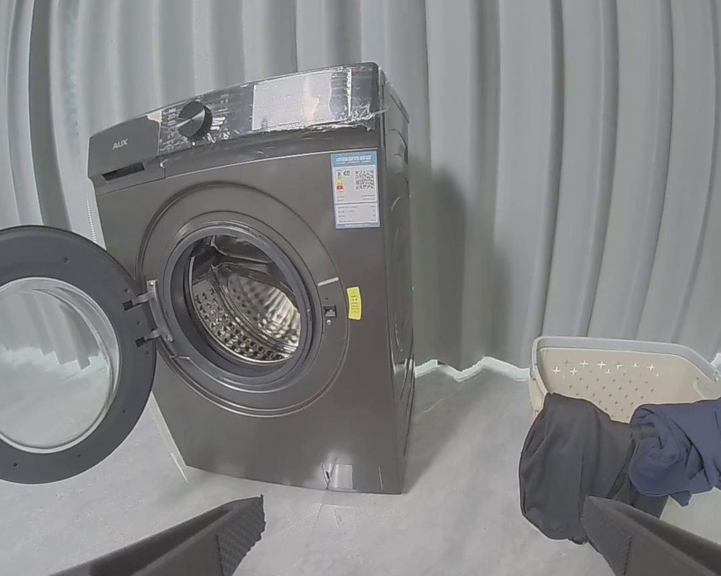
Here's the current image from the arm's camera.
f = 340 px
Of the surface at 229,451 and the surface at 185,150, the shallower in depth is the surface at 185,150.
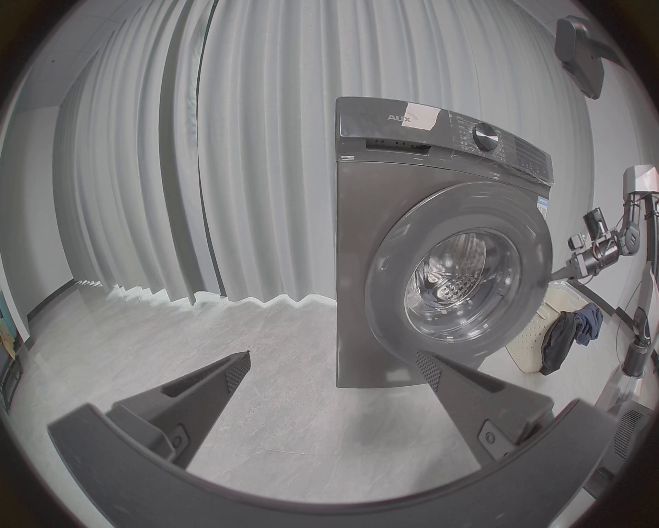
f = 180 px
Of the surface at 476,191 and the surface at 450,326, the shallower in depth is the surface at 476,191.
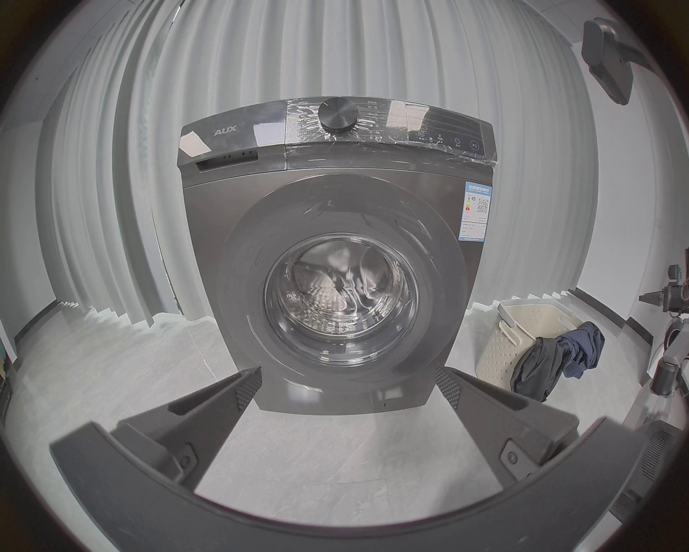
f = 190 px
Of the surface at 238,166 and the surface at 199,252, the shallower in depth is the surface at 238,166.
